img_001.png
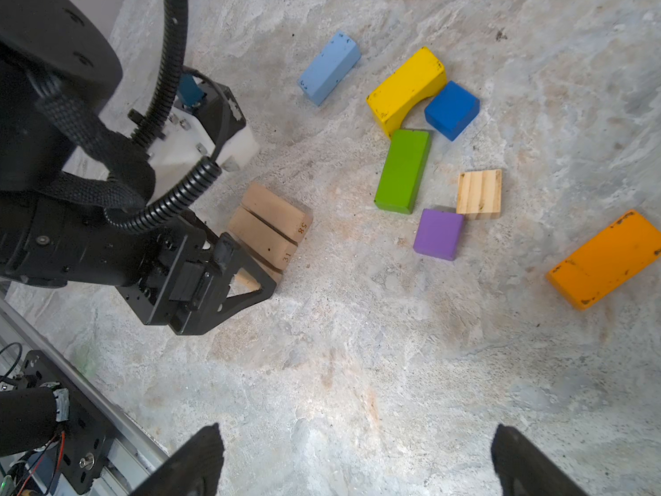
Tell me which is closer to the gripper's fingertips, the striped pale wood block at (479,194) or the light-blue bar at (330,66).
The striped pale wood block
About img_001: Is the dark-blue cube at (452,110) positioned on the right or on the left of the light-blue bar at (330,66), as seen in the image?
Right
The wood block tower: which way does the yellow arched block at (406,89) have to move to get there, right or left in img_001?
Left
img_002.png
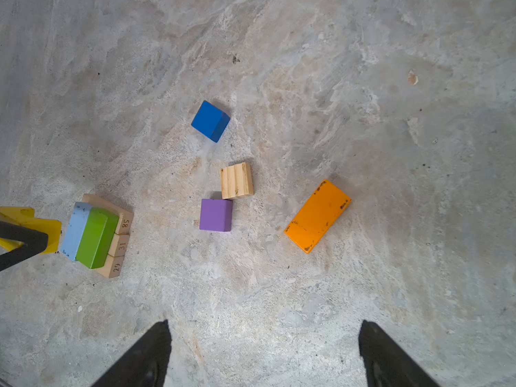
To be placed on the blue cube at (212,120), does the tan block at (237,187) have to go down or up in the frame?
Up
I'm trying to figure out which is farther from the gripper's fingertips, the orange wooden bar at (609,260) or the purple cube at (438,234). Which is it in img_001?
The orange wooden bar
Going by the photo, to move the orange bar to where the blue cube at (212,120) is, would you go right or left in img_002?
Left
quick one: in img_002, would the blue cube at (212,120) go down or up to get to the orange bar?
Down
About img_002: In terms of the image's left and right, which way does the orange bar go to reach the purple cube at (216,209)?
Left
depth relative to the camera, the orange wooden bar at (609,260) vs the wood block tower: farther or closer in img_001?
Closer
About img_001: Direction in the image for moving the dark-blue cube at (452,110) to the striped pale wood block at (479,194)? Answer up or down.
Down
